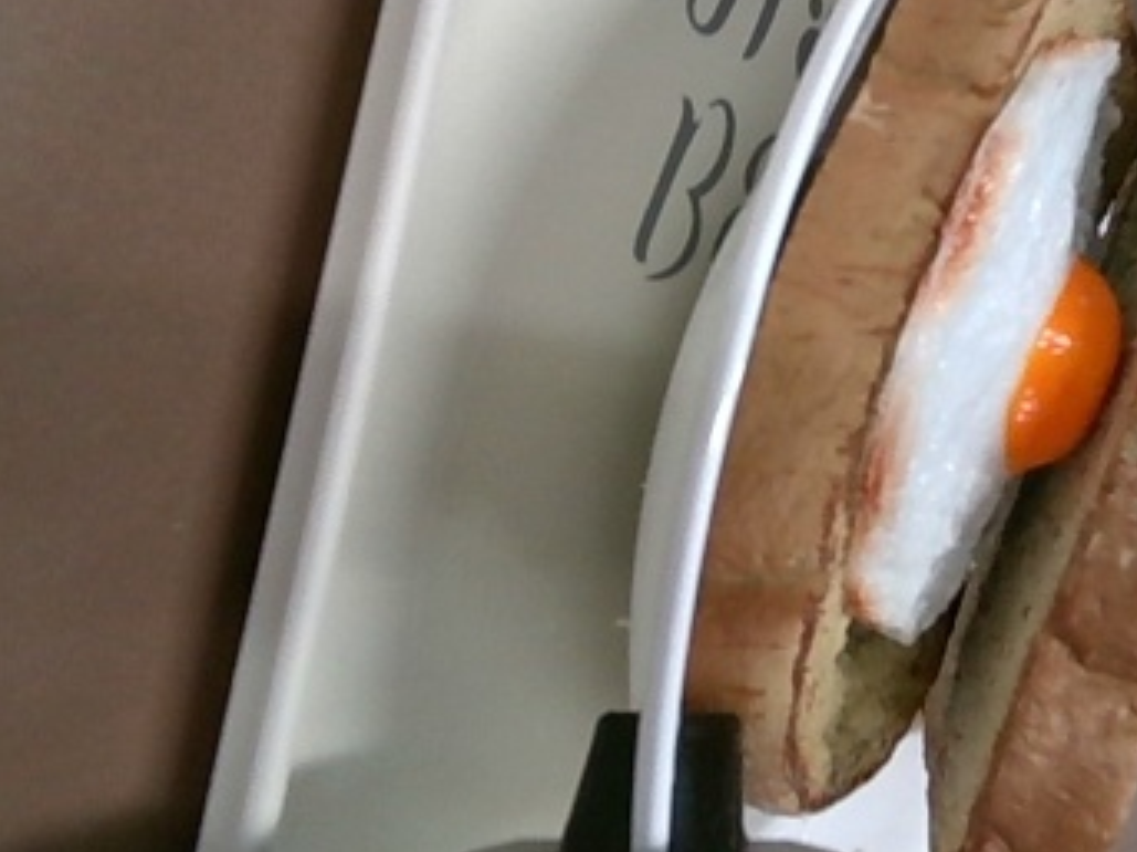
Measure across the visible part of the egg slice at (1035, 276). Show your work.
Real span ~ 8.8 cm
Edge pixels: (902, 641), (1118, 49)
Apparent span = sqrt((1118 - 902)**2 + (641 - 49)**2) = 630 px
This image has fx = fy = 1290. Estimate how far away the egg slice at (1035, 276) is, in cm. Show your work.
Depth = focal length * real span / apparent span = 1290 * 8.8 / 630 = 18.0 cm
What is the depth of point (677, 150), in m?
0.19
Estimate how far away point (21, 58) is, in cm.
10.5
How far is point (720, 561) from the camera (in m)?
0.15
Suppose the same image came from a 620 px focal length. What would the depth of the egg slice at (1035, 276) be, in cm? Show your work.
Depth = focal length * real span / apparent span = 620 * 8.8 / 630 = 8.7 cm
